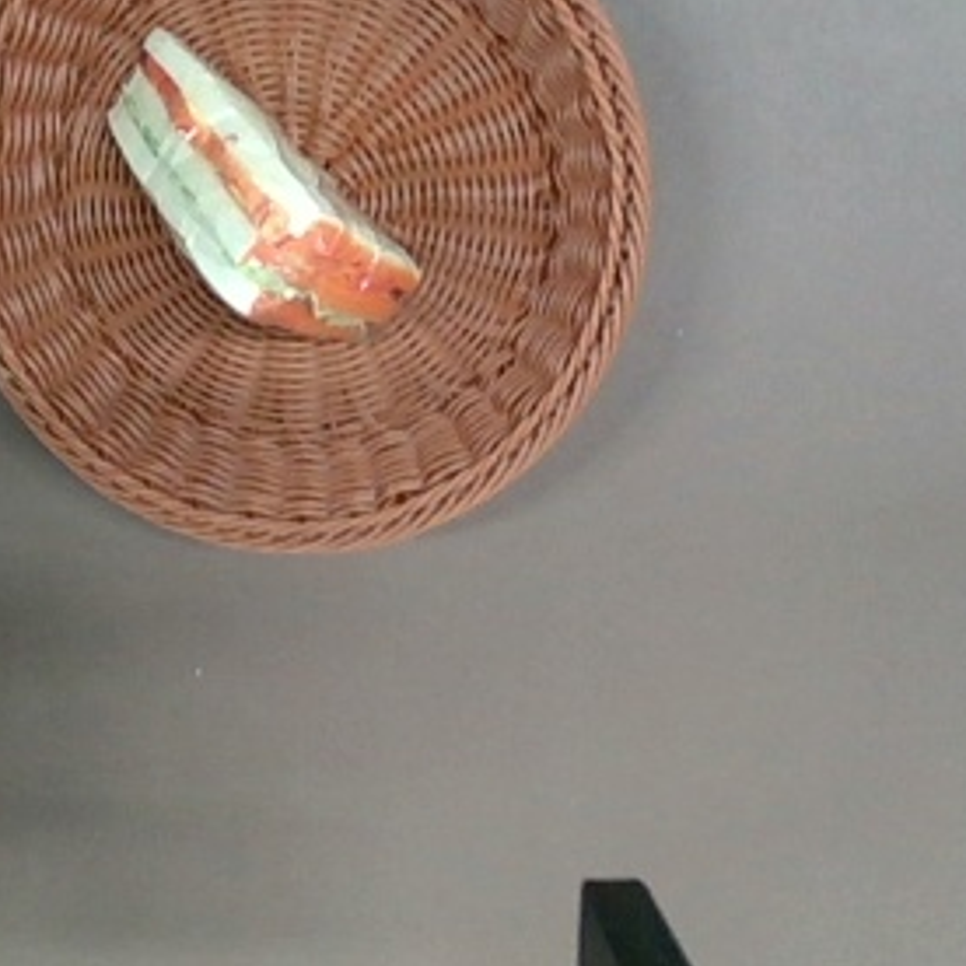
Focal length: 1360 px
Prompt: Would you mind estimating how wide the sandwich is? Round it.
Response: about 2 inches

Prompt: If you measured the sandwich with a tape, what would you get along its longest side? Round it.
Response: about 6 inches

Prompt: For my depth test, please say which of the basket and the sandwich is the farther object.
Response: the basket

